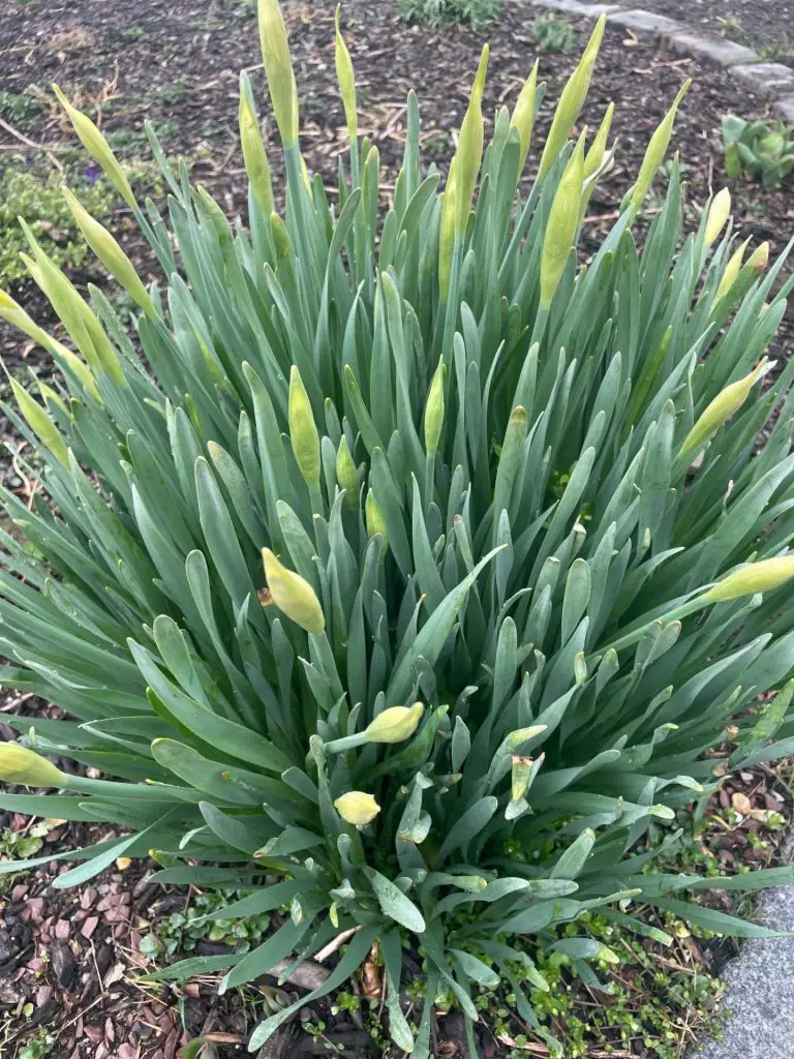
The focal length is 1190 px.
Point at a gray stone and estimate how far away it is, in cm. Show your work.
Position in the image: (711, 49)
Edges: (669, 39), (757, 59)
Span in pixels = sqrt((757 - 669)^2 + (59 - 39)^2) = 90 px
True span ≈ 19.0 cm
Depth = focal length * true span / span in pixels = 1190 * 19.0 / 90 = 251.2 cm
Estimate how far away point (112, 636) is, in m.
1.217
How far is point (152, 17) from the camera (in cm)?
259.8
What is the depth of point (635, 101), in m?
2.304
